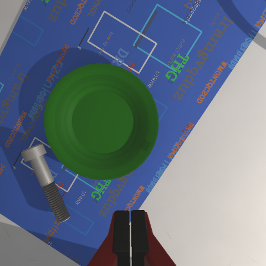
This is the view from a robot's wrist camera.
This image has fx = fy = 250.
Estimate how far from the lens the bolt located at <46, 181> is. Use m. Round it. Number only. 0.34
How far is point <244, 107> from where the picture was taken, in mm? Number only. 332
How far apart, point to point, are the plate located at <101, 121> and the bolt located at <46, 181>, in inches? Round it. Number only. 4
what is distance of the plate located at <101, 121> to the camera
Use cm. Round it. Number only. 35
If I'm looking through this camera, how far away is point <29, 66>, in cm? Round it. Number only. 35
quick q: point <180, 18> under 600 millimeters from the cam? Yes
